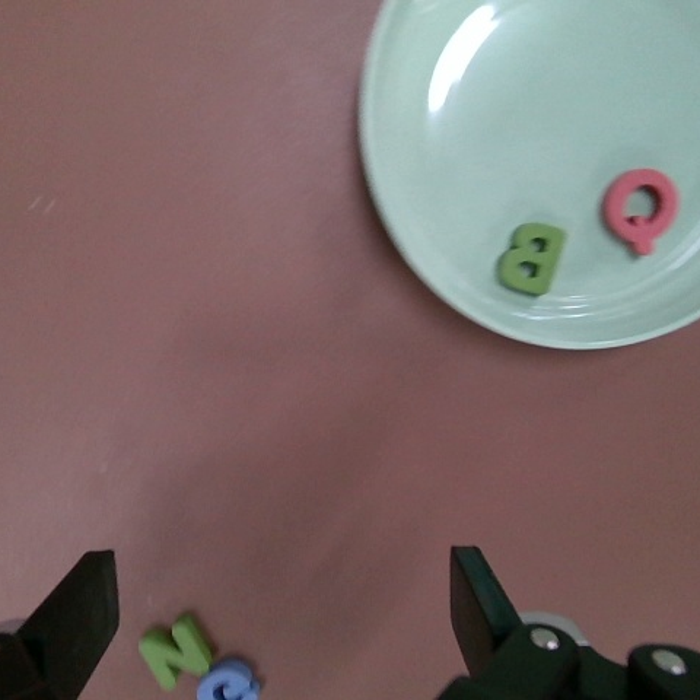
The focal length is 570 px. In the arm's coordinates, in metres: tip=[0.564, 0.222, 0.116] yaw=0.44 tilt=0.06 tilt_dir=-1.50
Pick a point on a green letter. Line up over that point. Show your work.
Green letter: pixel (530, 263)
Spot straight below the gripper: (302, 431)
Gap right in the image ≈ 0.107 m
Gap up in the image ≈ 0.081 m
Image right, in the arm's axes = (cos(yaw), sin(yaw)) = (cos(0.44), sin(0.44)) = (0.905, 0.426)
Image up, in the arm's axes = (-sin(yaw), cos(yaw)) = (-0.426, 0.905)
Move = gap right × image right + gap up × image up = 0.107 × (0.905, 0.426) + 0.081 × (-0.426, 0.905) = (0.062, 0.119) m
Goal = tip + move = (0.564, 0.222) + (0.062, 0.119) = (0.626, 0.341) m
Length of the move = √(0.062² + 0.119²) = 0.134 m
Already lined up (within 0.02 m)? 0.134 ≥ 0.02, so no
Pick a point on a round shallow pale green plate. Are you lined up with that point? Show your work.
Round shallow pale green plate: pixel (508, 110)
Spot straight below the gripper: (302, 431)
Gap right in the image ≈ 0.095 m
Gap up in the image ≈ 0.150 m
Image right, in the arm's axes = (cos(yaw), sin(yaw)) = (cos(0.44), sin(0.44)) = (0.905, 0.426)
Image up, in the arm's axes = (-sin(yaw), cos(yaw)) = (-0.426, 0.905)
Move = gap right × image right + gap up × image up = 0.095 × (0.905, 0.426) + 0.150 × (-0.426, 0.905) = (0.022, 0.176) m
Goal = tip + move = (0.564, 0.222) + (0.022, 0.176) = (0.586, 0.398) m
Length of the move = √(0.022² + 0.176²) = 0.177 m
Lined up (within 0.02 m)? 0.177 ≥ 0.02, so no
